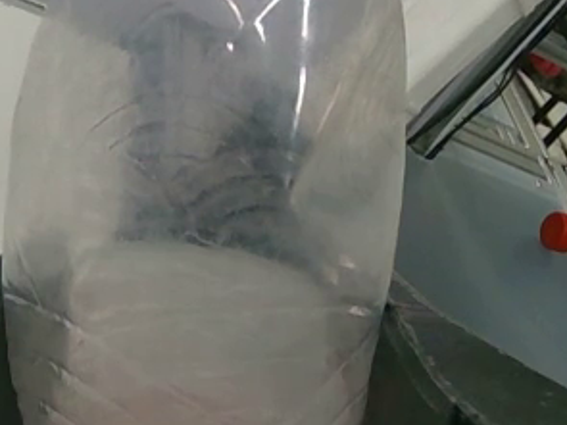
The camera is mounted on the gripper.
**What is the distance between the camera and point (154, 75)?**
9.4 centimetres

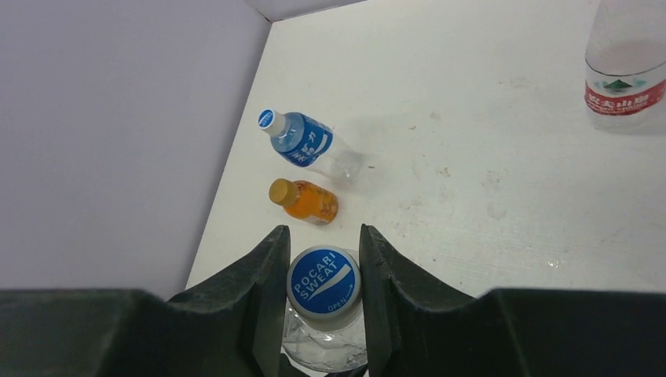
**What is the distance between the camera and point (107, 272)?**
64.6 centimetres

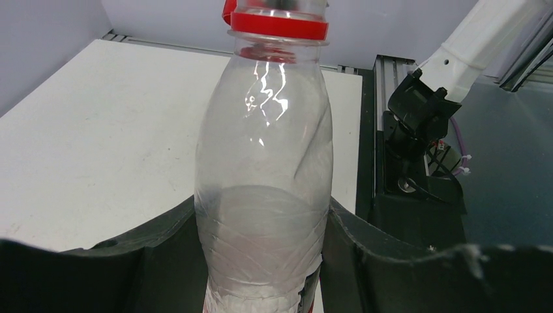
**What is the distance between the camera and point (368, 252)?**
6.7 centimetres

